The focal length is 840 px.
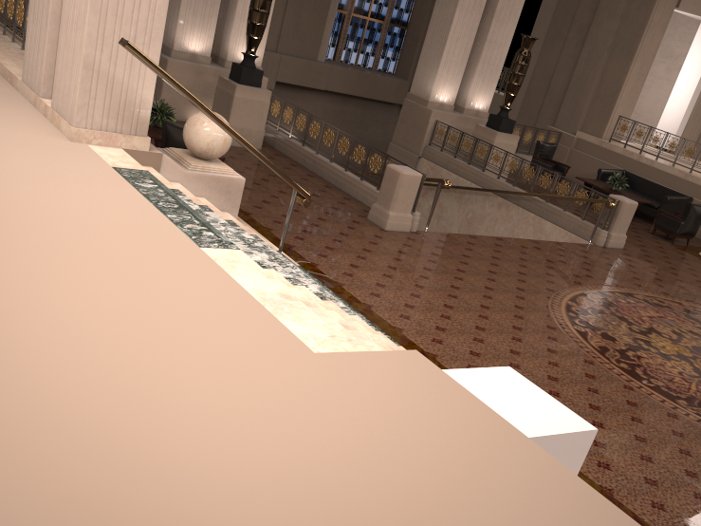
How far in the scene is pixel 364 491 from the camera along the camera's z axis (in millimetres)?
3465

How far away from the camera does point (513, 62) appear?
17313 millimetres

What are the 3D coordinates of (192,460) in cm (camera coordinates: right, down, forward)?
(-65, 80, 333)

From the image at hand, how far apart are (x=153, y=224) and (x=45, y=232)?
0.90 metres

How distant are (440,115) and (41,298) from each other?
14.5 metres

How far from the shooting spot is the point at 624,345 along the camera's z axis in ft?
31.8

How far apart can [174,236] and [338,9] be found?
19.9 m

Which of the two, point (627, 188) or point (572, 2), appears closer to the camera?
point (627, 188)

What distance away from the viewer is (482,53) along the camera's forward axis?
1841 centimetres

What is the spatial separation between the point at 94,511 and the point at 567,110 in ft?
65.2

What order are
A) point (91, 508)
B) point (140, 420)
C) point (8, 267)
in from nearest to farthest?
1. point (91, 508)
2. point (140, 420)
3. point (8, 267)

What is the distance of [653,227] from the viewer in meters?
17.7

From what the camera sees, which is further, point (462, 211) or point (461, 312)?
point (462, 211)

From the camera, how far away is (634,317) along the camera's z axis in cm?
1091

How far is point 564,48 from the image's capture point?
21.6 m

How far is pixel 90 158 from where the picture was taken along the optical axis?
7.28 meters

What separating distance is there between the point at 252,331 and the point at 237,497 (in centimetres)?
165

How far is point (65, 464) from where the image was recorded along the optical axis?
3075mm

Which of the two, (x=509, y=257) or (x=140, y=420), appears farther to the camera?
(x=509, y=257)

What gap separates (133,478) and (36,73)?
6.41m

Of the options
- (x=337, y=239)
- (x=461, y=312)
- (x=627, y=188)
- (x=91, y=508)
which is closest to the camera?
(x=91, y=508)

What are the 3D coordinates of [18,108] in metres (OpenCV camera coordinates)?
(-3.21, -1.47, 8.25)

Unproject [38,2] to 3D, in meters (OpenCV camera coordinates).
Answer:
(-3.02, -2.49, 8.43)
